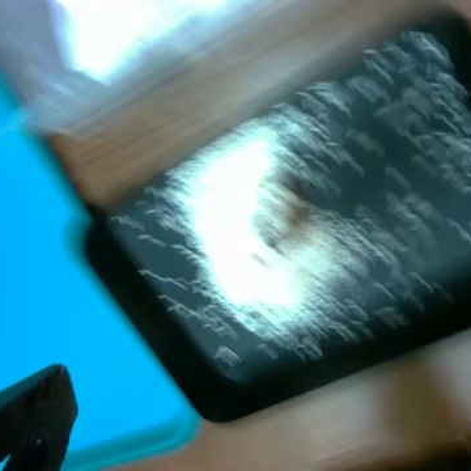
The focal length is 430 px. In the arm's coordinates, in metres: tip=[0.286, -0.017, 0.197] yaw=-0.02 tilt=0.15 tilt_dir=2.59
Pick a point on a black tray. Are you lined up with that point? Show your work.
Black tray: at (344, 236)
Where the gripper would land: (315, 182)
Gap right in the image ≈ 0.022 m
Gap up in the image ≈ -0.038 m
Image right, in the arm's axes = (cos(yaw), sin(yaw)) = (cos(-0.02), sin(-0.02)) = (1.000, -0.020)
Image up, in the arm's axes = (-sin(yaw), cos(yaw)) = (0.020, 1.000)
Move = gap right × image right + gap up × image up = 0.022 × (1.000, -0.020) + (-0.038) × (0.020, 1.000) = (0.021, -0.038) m
Goal = tip + move = (0.286, -0.017) + (0.021, -0.038) = (0.307, -0.055) m
Length of the move = √(0.021² + (-0.038)²) = 0.043 m
Lined up (within 0.02 m)? 0.043 ≥ 0.02, so no
